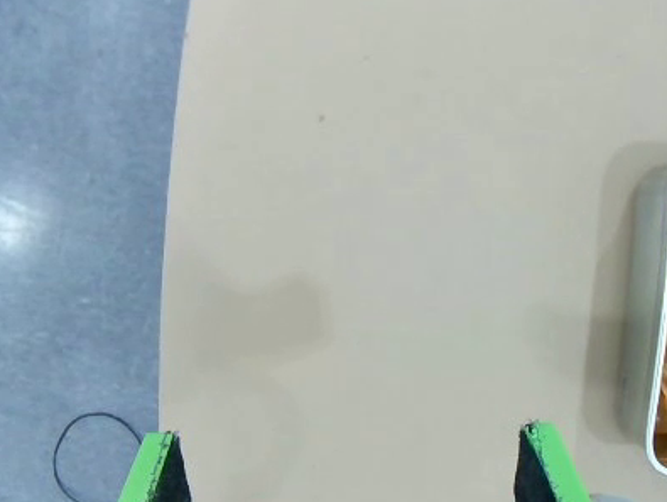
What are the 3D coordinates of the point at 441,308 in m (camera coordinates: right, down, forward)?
(0.060, 0.032, 0.336)

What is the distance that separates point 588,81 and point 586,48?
21 millimetres

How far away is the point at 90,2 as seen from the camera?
1.149 meters

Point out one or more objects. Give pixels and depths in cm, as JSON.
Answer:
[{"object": "container", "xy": [637, 318], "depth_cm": 32.8}]

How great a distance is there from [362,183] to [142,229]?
0.959 metres

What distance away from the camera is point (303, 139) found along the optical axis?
322mm

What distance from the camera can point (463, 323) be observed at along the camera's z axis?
1.109 ft

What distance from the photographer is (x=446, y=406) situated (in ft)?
1.122

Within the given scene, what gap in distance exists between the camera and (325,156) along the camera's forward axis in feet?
1.063

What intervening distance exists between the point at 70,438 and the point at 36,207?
1.656 ft

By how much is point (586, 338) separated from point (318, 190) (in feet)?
0.598

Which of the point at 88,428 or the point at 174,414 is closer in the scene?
the point at 174,414

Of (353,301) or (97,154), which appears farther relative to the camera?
(97,154)

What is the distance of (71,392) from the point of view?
1.217 meters

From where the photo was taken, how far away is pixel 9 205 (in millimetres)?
1175

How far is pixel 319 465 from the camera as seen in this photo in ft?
1.114

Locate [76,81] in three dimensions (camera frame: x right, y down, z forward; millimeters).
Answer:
(-531, -350, 1163)

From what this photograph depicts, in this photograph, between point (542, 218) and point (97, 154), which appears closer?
point (542, 218)
